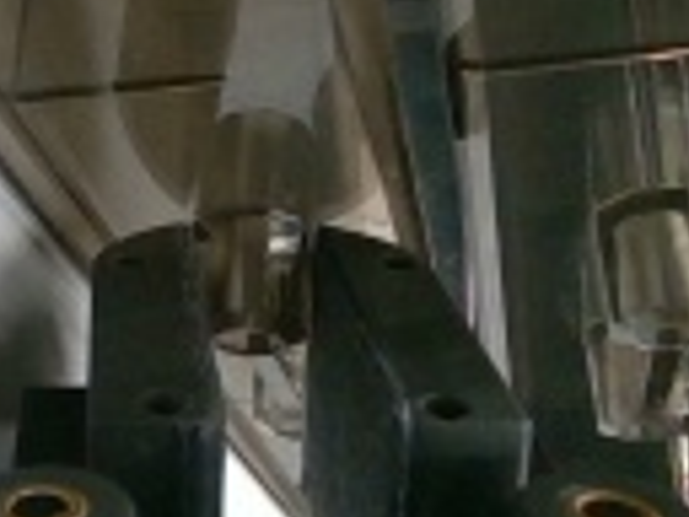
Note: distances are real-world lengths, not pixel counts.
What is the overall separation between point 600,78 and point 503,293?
0.029 m

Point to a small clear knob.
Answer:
[250,239]

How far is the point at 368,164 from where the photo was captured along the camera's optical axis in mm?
82

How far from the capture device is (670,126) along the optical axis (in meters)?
0.077

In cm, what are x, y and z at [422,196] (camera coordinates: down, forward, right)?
(-0.4, 8.5, 0.5)

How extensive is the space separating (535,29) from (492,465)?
0.027 m

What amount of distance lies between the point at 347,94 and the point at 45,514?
0.104ft

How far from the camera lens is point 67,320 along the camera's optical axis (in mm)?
100

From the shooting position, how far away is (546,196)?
84mm

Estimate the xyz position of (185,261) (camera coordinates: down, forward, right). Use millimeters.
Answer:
(0, 90, -12)

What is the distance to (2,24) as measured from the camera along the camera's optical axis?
2.71 inches

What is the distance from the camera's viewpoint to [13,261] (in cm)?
9.0

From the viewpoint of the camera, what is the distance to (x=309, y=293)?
97 mm

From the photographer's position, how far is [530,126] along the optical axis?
0.253ft
